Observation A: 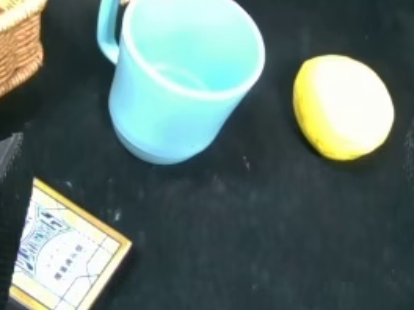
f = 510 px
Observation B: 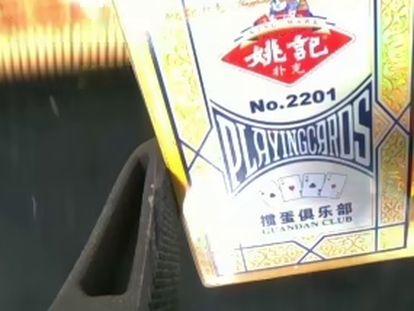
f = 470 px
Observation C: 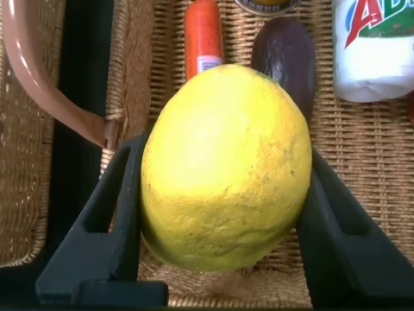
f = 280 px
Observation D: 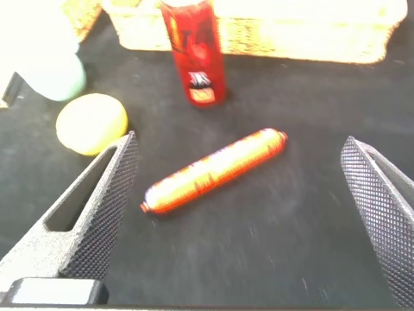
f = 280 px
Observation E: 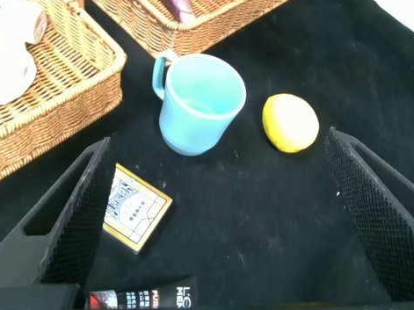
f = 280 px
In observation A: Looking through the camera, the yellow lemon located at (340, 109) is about 35.1cm away.
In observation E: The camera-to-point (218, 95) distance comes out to 31.7cm.
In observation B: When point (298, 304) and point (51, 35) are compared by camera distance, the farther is point (298, 304).
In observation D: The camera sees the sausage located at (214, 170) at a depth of 29.7cm.
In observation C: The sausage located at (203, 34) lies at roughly 20.1cm from the camera.
